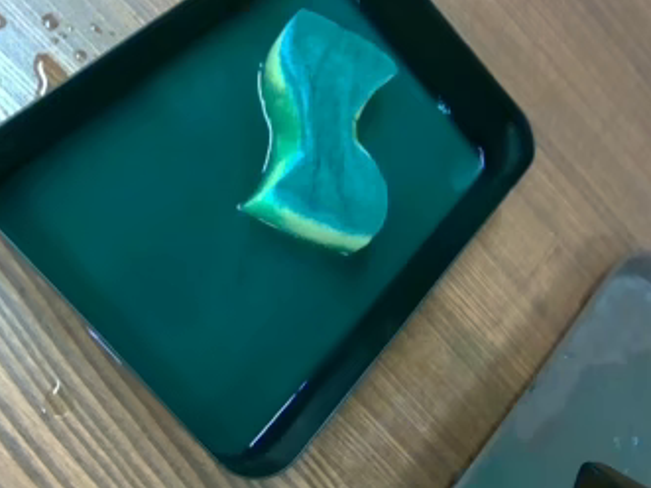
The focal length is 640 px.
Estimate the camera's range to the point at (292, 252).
Approx. 33.7 centimetres
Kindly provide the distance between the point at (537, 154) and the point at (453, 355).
Approx. 15.8 centimetres
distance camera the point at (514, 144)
Approx. 38.9 centimetres
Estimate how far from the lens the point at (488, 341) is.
Approx. 38.8 centimetres
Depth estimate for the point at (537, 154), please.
Approx. 44.7 centimetres
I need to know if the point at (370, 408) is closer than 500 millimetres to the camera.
Yes
